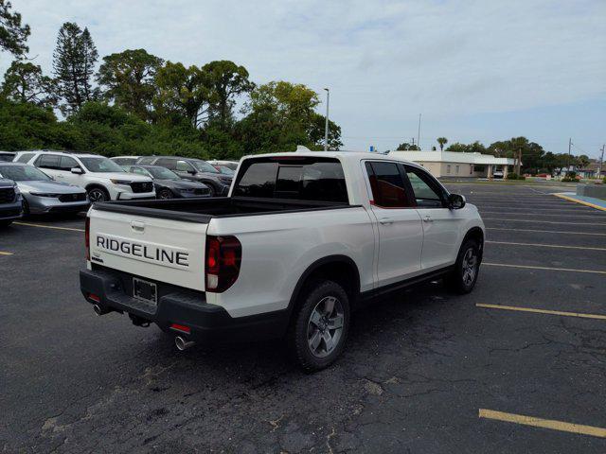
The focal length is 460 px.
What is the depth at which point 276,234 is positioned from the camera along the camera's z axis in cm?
329

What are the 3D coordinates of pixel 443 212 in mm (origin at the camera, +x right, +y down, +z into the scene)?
(1656, -173, 5438)

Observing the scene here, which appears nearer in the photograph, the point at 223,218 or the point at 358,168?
the point at 223,218

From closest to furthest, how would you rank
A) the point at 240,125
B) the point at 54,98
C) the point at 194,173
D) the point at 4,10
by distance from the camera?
the point at 194,173 → the point at 4,10 → the point at 240,125 → the point at 54,98

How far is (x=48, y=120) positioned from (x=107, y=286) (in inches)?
1130

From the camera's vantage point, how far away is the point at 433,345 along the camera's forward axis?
4.42 meters

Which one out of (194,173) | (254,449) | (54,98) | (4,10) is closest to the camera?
(254,449)

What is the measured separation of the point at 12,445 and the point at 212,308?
1.41 m

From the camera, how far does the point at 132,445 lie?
9.22ft

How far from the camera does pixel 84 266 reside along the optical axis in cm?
734

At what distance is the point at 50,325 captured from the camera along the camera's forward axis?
473cm

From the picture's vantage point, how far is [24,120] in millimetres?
25922

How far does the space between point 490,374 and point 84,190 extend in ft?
37.8

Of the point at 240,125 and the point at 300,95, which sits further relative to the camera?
the point at 300,95

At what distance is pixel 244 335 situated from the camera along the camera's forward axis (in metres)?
3.20

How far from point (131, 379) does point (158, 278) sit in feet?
2.94

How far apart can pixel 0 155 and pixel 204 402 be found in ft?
46.9

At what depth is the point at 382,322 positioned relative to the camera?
5082mm

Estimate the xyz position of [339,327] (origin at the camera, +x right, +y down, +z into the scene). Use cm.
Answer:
(31, 87, 396)

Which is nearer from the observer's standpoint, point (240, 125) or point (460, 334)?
point (460, 334)

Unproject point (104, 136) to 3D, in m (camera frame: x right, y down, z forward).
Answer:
(-13.64, -6.22, 31.77)

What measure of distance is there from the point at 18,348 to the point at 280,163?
9.81ft

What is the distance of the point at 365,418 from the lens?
3135 millimetres
